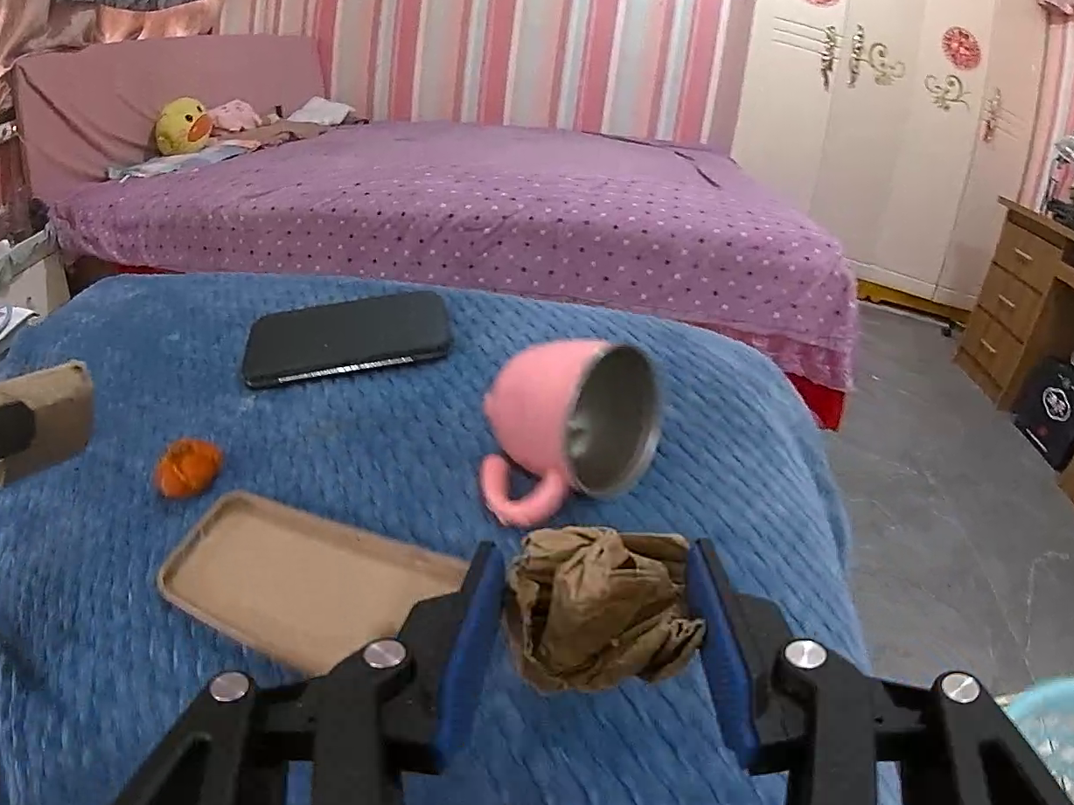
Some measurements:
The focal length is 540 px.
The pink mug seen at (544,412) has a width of 8.9 cm.
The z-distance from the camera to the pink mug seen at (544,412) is 24.6 cm.
